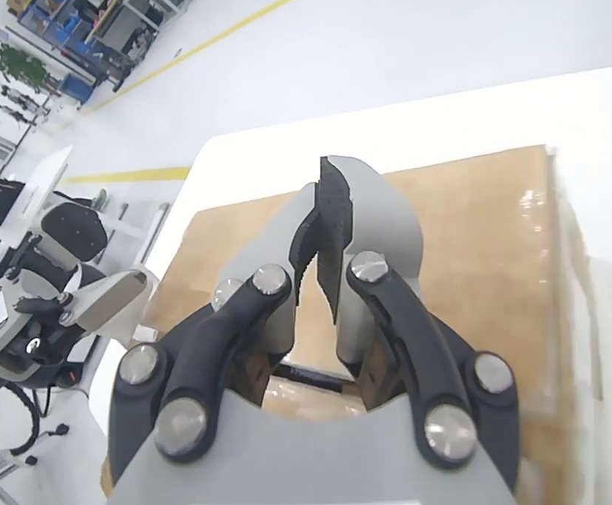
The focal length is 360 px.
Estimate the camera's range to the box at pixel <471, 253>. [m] 0.16
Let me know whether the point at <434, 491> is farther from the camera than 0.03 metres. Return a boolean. True
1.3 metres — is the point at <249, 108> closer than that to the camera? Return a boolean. False
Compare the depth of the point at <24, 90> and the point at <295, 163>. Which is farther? point at <24, 90>
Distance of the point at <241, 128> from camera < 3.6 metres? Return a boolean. True
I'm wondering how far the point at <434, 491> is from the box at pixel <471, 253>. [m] 0.12
